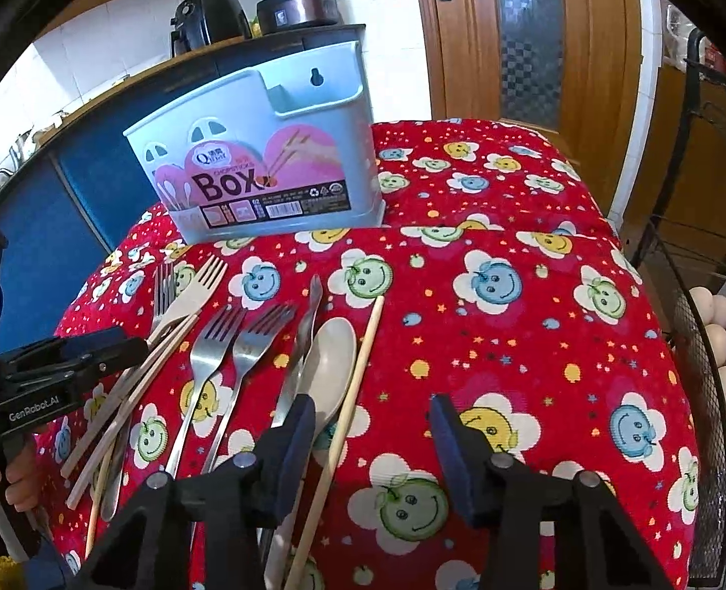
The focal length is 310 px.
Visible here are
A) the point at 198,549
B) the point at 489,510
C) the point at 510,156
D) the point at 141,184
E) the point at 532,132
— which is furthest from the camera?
the point at 141,184

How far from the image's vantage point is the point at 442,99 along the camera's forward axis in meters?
1.113

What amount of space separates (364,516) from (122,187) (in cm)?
73.3

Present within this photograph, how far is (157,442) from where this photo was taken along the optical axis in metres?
0.132

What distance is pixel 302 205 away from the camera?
0.684 feet

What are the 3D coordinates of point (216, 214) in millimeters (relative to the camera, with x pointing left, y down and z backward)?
(117, -67, -221)

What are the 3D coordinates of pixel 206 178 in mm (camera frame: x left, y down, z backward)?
(113, -87, -193)

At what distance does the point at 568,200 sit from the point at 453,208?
0.111m

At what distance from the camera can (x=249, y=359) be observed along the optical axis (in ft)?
0.496

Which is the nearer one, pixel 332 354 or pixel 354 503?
pixel 354 503

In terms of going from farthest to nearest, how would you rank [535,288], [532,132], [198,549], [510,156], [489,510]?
[532,132] → [510,156] → [535,288] → [198,549] → [489,510]

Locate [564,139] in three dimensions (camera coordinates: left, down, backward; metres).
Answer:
(-0.820, -0.671, -0.955)

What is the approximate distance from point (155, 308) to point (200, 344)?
83 mm

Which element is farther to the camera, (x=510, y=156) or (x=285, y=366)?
(x=510, y=156)

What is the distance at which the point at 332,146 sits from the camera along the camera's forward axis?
0.574 ft

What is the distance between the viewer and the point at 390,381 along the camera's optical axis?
0.138 m

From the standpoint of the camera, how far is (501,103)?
3.300 ft

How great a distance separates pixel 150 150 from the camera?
18.2 cm

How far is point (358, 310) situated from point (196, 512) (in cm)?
13.0

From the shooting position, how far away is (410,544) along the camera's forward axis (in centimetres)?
8.7

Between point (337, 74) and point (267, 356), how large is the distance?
0.198m

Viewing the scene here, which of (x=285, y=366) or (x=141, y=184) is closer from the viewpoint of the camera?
(x=285, y=366)

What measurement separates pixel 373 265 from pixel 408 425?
9.6cm
